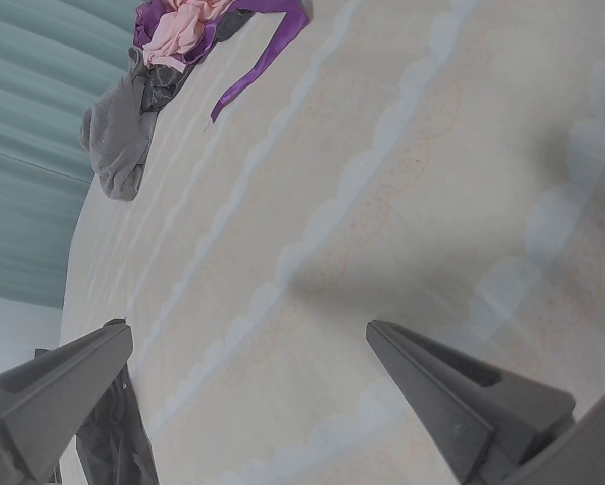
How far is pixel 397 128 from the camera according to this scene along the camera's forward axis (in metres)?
0.113

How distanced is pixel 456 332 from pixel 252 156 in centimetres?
15.8

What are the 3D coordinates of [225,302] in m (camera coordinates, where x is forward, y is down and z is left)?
(0.169, 0.040, 0.049)

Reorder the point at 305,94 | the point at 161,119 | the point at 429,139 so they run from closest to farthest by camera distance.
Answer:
the point at 429,139
the point at 305,94
the point at 161,119

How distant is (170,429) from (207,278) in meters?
0.140

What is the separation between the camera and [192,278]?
202mm

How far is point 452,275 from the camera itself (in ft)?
0.297

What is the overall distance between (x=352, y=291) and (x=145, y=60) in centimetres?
50.7

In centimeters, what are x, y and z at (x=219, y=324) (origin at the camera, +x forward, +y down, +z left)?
(16.8, 5.6, 5.3)

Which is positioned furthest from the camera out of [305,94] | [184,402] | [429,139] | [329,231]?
[184,402]

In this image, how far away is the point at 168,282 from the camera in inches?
8.97

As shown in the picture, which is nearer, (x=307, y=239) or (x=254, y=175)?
(x=307, y=239)

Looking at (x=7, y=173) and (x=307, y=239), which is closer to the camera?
(x=307, y=239)

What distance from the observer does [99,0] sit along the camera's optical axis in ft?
2.293

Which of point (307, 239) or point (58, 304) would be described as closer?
point (307, 239)

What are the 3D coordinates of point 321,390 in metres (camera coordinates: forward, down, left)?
(0.115, 0.067, -0.011)

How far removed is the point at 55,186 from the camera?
122.8 centimetres

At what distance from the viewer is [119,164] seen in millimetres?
340

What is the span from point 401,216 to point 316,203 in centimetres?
4.5

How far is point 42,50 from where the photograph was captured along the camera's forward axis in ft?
2.238

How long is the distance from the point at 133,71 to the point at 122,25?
115.4 cm

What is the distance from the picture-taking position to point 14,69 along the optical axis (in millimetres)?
637

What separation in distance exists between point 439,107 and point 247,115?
0.148m
